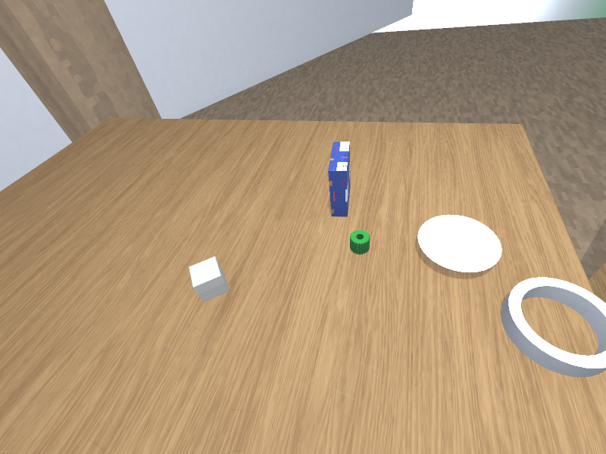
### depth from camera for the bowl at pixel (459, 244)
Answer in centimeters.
roughly 40.8 centimeters

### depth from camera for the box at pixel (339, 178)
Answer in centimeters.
roughly 42.4 centimeters

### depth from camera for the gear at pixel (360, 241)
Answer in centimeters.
roughly 40.7 centimeters

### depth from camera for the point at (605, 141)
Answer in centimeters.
roughly 177.6 centimeters

